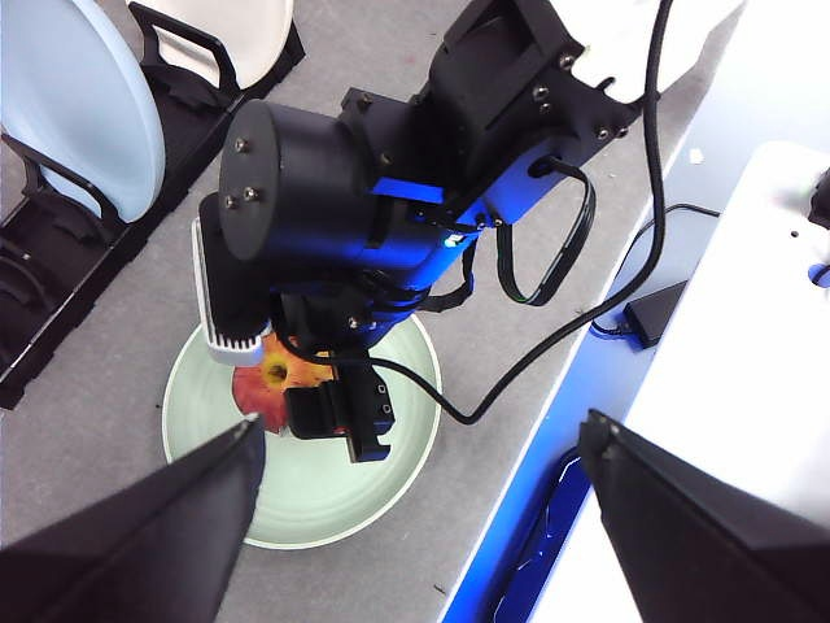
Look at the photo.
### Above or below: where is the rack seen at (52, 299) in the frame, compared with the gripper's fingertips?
Above.

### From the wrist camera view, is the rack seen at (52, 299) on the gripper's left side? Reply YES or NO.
YES.

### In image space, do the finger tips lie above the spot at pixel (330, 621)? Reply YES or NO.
YES.

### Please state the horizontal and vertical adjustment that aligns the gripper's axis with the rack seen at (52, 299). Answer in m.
0.294 left, 0.082 down

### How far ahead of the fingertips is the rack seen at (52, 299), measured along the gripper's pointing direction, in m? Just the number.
0.328

